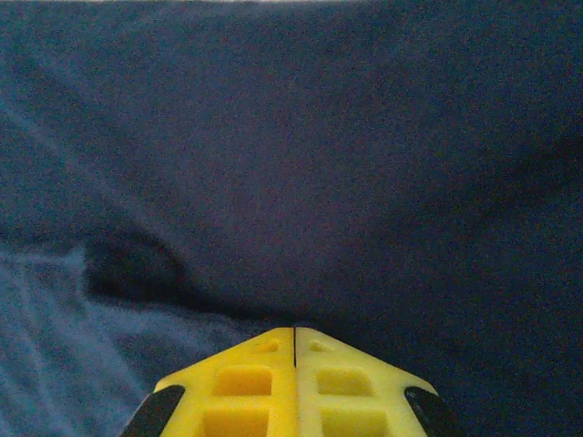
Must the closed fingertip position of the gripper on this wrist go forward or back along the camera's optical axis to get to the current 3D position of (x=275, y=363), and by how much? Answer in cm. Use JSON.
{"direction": "back", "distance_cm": 2.2}

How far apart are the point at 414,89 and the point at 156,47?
0.313 ft

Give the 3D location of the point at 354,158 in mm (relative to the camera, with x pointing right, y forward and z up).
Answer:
(18, 101, 17)

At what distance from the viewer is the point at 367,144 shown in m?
0.099

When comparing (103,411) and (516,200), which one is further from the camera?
(103,411)

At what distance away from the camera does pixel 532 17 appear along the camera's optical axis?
0.078m

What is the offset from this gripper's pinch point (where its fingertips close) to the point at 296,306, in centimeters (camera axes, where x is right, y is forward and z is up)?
(0.1, 2.3, 0.5)

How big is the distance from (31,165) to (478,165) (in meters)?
0.206

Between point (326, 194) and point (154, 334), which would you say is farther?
point (154, 334)

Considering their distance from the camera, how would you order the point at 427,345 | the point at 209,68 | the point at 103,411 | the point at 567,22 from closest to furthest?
the point at 567,22 < the point at 427,345 < the point at 209,68 < the point at 103,411

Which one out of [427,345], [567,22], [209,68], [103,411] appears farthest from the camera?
[103,411]

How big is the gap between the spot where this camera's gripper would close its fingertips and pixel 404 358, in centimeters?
3.3

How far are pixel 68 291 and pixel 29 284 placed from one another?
1.51 inches

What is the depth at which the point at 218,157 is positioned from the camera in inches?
4.89

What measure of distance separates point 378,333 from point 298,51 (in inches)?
3.39

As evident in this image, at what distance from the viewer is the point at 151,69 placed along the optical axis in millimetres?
134

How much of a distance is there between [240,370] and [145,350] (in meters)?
0.096

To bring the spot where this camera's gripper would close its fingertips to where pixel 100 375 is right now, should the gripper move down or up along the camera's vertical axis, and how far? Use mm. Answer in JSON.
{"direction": "down", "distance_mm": 44}

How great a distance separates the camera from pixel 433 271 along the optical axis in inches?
3.76

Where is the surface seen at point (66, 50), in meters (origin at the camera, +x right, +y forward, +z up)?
(-0.098, 0.156, 0.074)

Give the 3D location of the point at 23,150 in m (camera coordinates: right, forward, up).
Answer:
(-0.140, 0.186, 0.036)

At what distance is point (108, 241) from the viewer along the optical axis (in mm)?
154

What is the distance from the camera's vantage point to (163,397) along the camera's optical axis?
0.060 m

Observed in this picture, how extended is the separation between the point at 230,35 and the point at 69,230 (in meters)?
0.126

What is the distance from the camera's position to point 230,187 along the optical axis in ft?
0.405

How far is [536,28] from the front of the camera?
78 millimetres

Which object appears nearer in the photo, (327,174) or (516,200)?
(516,200)
